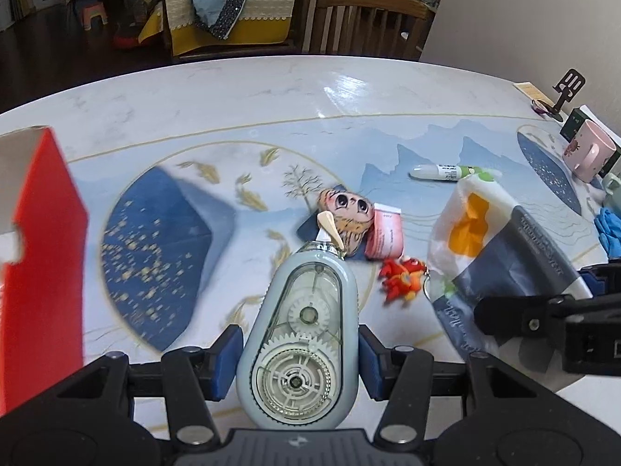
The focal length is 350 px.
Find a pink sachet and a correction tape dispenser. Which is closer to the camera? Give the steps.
Pink sachet: at (387, 238), depth ≈ 28.8 cm
Correction tape dispenser: at (301, 344), depth ≈ 12.9 cm
Comparison: 12.9 < 28.8
Answer: correction tape dispenser
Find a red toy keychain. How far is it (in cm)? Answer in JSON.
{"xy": [401, 279], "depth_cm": 27.6}
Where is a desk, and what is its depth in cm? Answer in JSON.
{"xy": [218, 94], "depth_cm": 41.9}
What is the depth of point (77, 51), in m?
1.88
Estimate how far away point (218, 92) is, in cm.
42.0
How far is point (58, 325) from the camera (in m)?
0.18
